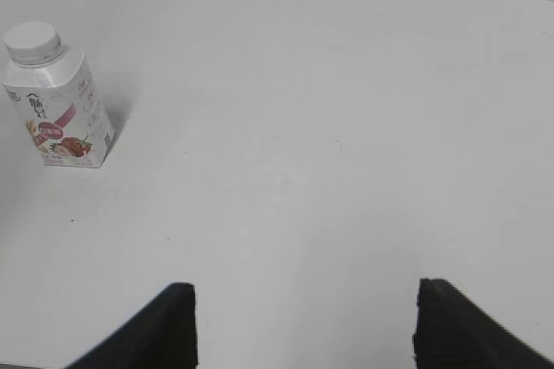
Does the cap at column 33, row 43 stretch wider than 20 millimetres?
Yes
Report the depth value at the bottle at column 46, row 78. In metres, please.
0.378 metres
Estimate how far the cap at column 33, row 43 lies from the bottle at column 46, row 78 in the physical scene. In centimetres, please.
2.6 centimetres
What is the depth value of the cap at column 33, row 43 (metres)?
0.367 metres
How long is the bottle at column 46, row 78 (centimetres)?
12.5 centimetres
